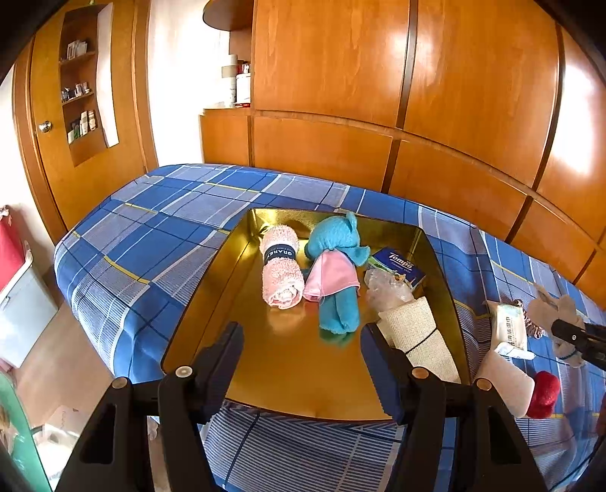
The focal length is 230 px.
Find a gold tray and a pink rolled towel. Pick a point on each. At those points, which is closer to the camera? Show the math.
Gold tray: at (288, 363), depth ≈ 22.0 cm
Pink rolled towel: at (281, 273), depth ≈ 25.1 cm
Compare the depths: 22.0 < 25.1
Closer to the camera: gold tray
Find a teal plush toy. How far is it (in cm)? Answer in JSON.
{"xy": [337, 273], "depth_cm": 25.3}
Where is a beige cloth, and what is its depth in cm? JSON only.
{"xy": [419, 337], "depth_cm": 18.1}
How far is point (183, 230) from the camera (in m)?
0.377
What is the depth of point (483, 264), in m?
0.344
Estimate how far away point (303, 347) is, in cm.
23.4
